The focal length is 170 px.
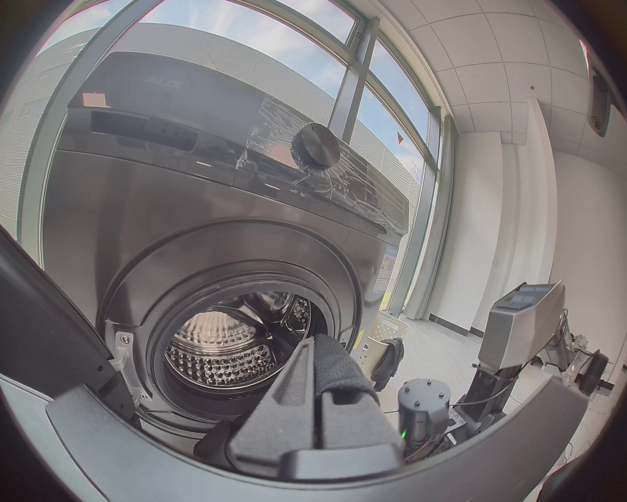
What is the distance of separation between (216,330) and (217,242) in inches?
17.89

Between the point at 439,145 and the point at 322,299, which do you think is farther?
the point at 439,145

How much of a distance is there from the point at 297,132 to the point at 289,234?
0.412 ft

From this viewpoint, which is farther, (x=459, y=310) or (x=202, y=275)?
(x=459, y=310)

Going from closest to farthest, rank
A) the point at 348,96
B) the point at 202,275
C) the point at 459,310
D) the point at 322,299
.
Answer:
the point at 202,275 → the point at 322,299 → the point at 348,96 → the point at 459,310

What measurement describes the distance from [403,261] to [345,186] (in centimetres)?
202.6

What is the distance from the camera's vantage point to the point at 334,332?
1.053 ft

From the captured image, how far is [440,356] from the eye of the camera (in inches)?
43.78

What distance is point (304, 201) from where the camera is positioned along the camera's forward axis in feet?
0.67

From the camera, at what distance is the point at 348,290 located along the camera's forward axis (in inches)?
12.25

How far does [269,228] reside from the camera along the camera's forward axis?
19.6 centimetres

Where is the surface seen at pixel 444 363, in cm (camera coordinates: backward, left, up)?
(-100.4, -107.3, -92.1)

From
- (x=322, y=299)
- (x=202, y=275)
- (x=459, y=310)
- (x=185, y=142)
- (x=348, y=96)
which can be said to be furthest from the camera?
(x=459, y=310)

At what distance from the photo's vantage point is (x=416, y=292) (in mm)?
1897

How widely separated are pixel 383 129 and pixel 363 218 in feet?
4.90

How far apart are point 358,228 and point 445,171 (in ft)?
8.44

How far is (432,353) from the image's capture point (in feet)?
3.76

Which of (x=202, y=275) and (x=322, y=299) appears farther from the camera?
(x=322, y=299)

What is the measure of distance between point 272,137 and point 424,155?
7.874 ft

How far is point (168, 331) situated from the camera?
14.6 centimetres

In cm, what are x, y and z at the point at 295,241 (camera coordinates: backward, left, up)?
(-22.1, 2.3, 1.2)

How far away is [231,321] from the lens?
19.69 inches

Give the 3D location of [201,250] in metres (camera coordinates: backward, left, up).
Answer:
(-0.159, 0.116, 0.001)
